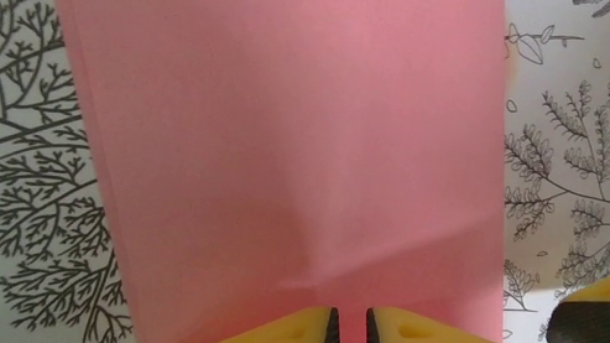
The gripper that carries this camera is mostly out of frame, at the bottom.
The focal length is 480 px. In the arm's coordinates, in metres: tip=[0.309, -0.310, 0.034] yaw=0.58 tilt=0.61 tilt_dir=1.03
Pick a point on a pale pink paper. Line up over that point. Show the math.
Pale pink paper: at (283, 20)
Going straight down, the gripper lands at: (310, 290)
Gap right in the image: about -0.005 m
Gap up in the image: about 0.058 m
Image right, in the arm's axes = (cos(yaw), sin(yaw)) = (cos(0.58), sin(0.58)) = (0.836, 0.548)
Image up, in the arm's axes = (-sin(yaw), cos(yaw)) = (-0.548, 0.836)
Move = gap right * image right + gap up * image up = -0.005 * (0.836, 0.548) + 0.058 * (-0.548, 0.836) = (-0.036, 0.046) m
New position = tip + move = (0.309, -0.310) + (-0.036, 0.046) = (0.273, -0.264) m
Distance to move = sqrt((-0.036)^2 + 0.046^2) = 0.058 m
Already lined up (within 0.02 m)? 0.058 >= 0.02, so no
